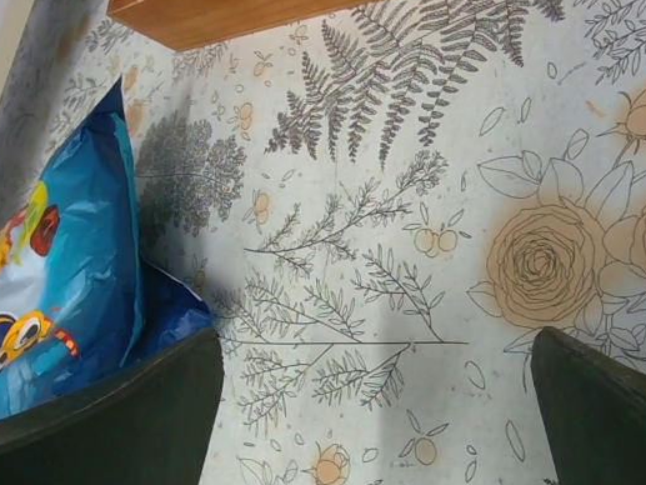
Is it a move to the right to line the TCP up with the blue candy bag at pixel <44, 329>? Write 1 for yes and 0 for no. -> 0
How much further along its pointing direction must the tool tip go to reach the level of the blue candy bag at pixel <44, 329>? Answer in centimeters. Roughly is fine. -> 6 cm
